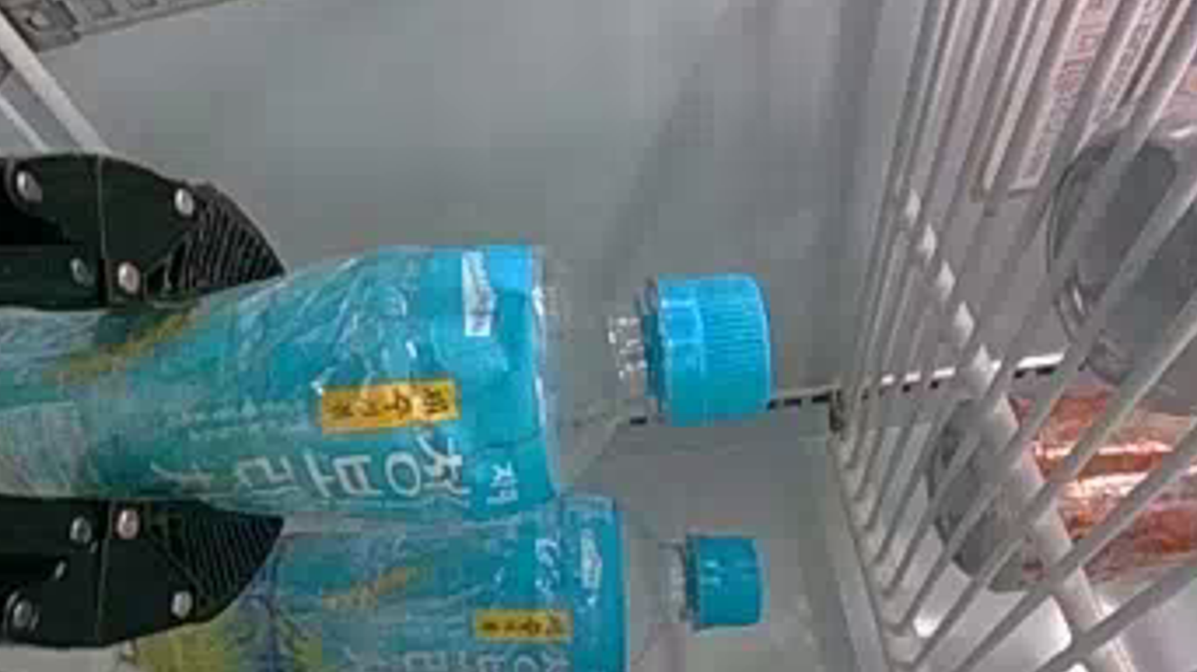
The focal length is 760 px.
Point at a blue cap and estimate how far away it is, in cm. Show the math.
Pixel: (708, 330)
Edges: (648, 353), (767, 346)
Size in pixels = √((767 - 648)² + (353 - 346)²) = 119 px
Physical size ≈ 2.0 cm
Depth = focal length · physical size / size in pixels = 760 · 2.0 / 119 = 12.8 cm
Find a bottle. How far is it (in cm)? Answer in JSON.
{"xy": [407, 383], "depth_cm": 11.6}
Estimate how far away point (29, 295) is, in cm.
11.4
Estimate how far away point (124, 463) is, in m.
0.137
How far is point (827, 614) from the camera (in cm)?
38.8
